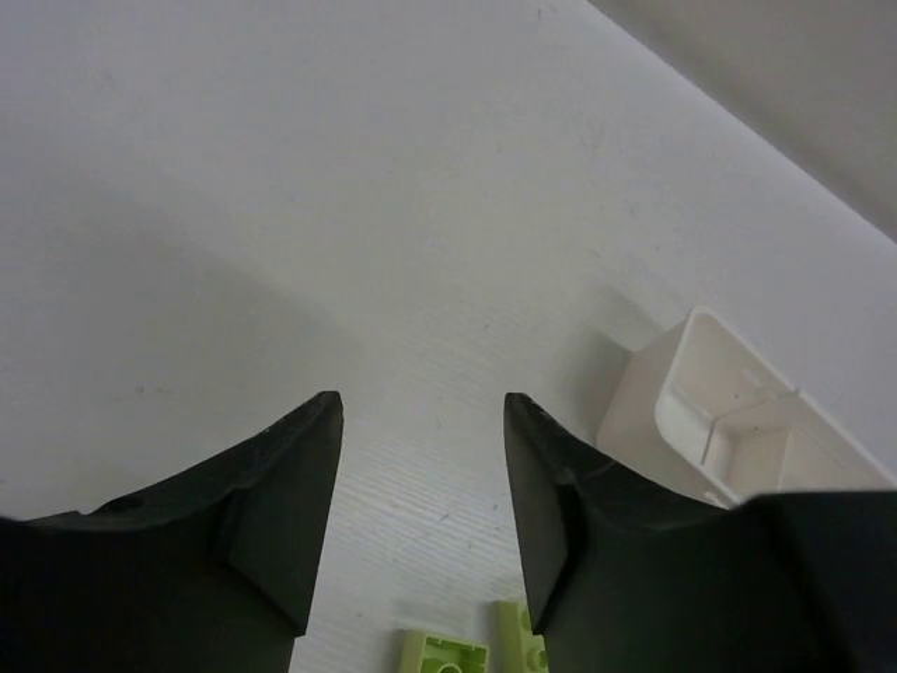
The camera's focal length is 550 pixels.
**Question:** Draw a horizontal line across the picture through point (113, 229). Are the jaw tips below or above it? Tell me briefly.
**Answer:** In the picture, the jaw tips are below point (113, 229).

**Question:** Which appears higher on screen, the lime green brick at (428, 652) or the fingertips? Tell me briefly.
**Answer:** In the camera image, the fingertips appear higher than the lime green brick at (428, 652).

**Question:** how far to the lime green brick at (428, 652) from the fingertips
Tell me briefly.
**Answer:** Estimated at 13.6 cm.

